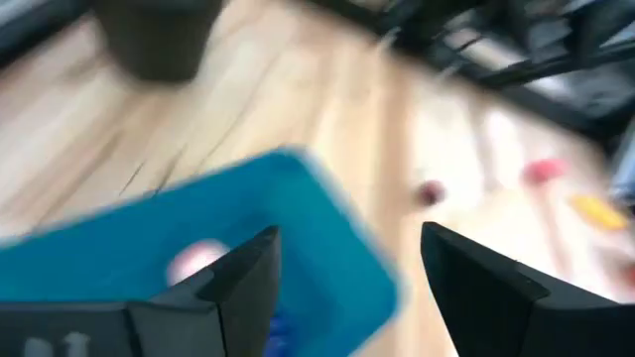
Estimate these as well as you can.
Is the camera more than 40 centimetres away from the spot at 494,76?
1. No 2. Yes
2.
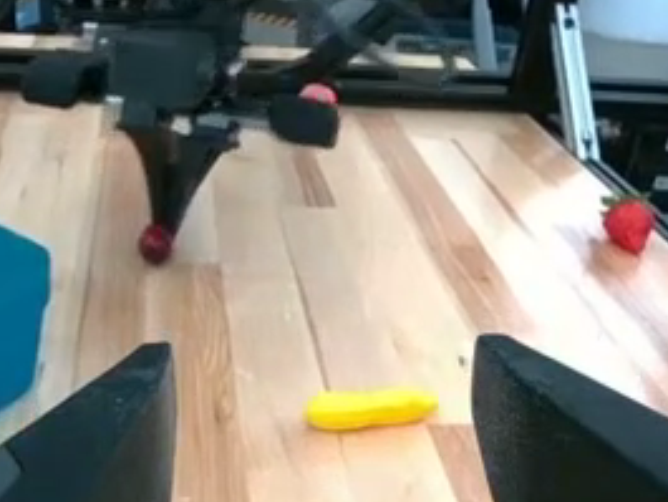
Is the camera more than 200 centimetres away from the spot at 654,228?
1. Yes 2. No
2.
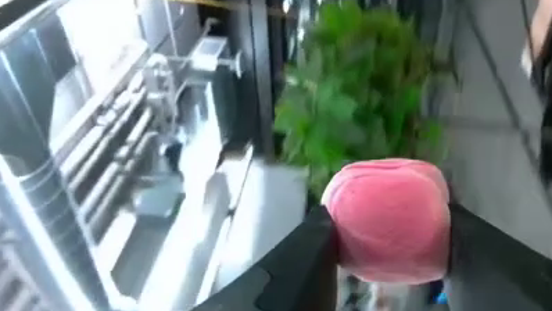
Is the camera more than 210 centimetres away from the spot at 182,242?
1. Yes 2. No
1.
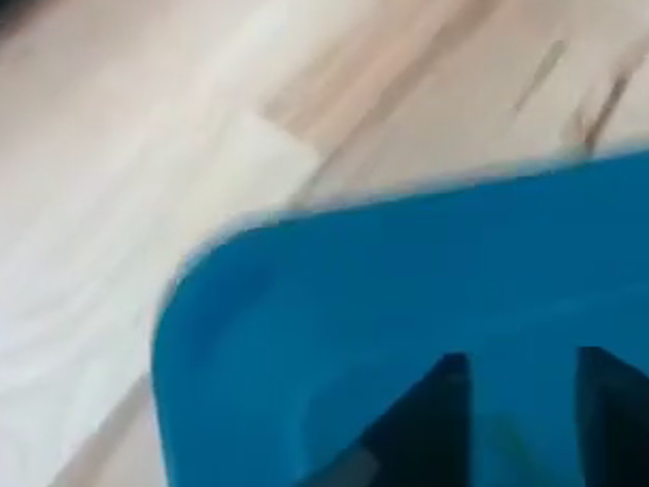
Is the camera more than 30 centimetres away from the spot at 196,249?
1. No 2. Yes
1.
